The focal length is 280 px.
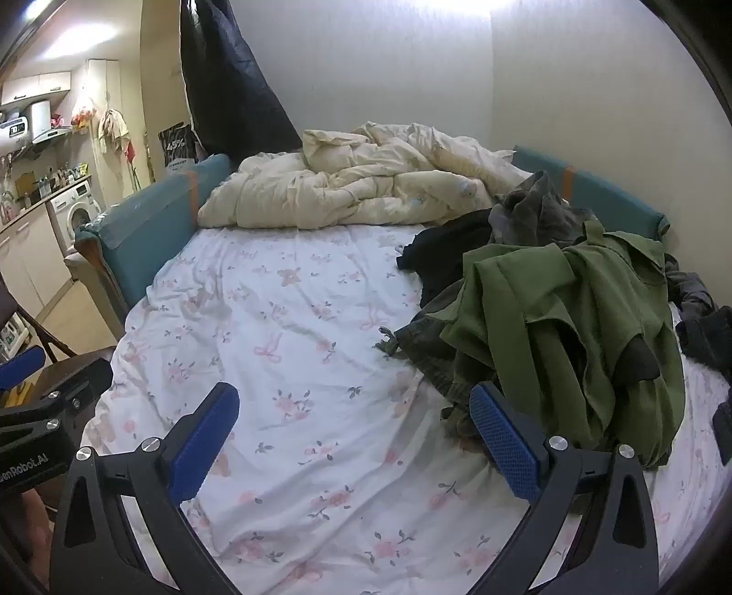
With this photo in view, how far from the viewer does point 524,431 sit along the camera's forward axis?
69 mm

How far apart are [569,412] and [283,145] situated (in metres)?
1.29

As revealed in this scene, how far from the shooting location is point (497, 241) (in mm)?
356

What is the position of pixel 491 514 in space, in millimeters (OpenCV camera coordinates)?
(137, 212, 201)

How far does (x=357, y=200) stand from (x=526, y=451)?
29.74 inches

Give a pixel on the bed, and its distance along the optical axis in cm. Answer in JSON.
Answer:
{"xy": [284, 330], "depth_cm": 43.4}

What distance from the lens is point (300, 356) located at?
0.39m

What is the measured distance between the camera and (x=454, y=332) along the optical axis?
0.24 meters

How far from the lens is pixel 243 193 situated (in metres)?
0.69

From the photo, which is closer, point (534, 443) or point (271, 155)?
point (534, 443)

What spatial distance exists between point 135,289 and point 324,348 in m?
0.41

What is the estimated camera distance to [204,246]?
0.65m

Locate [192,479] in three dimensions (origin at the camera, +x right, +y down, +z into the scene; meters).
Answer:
(-0.048, 0.051, 0.060)

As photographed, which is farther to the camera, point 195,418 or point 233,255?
point 233,255

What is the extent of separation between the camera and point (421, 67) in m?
1.12

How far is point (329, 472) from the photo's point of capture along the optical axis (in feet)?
0.84

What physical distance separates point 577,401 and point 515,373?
0.202ft

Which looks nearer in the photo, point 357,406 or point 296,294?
point 357,406
